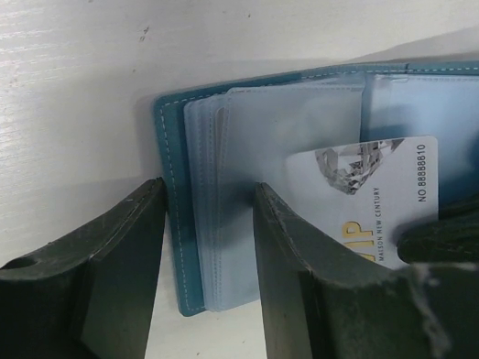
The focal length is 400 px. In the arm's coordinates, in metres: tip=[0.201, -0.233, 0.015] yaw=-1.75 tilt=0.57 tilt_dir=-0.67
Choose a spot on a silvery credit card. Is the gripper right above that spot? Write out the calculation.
Silvery credit card: pixel (369, 185)
Where the gripper would land: (209, 187)
Offset right in the picture ≈ 0.062 m
Offset up in the picture ≈ -0.003 m
Picture right, in the arm's axes = (cos(yaw), sin(yaw)) = (cos(-1.75), sin(-1.75)) = (-0.178, -0.984)
Picture up, in the arm's axes = (-sin(yaw), cos(yaw)) = (0.984, -0.178)
Move = offset right × picture right + offset up × picture up = 0.062 × (-0.178, -0.984) + (-0.003) × (0.984, -0.178) = (-0.014, -0.060) m
New position = tip + move = (0.201, -0.233) + (-0.014, -0.060) = (0.187, -0.293) m
Length of the move = √((-0.014)² + (-0.060)²) = 0.062 m
Lined up (within 0.02 m)? 0.062 ≥ 0.02, so no
